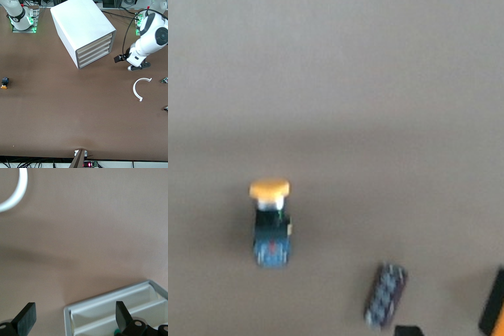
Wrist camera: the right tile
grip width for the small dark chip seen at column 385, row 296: 0.032 meters
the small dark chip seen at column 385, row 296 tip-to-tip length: 0.069 meters
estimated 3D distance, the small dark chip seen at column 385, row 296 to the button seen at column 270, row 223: 0.141 meters
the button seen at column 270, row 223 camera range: 0.497 meters
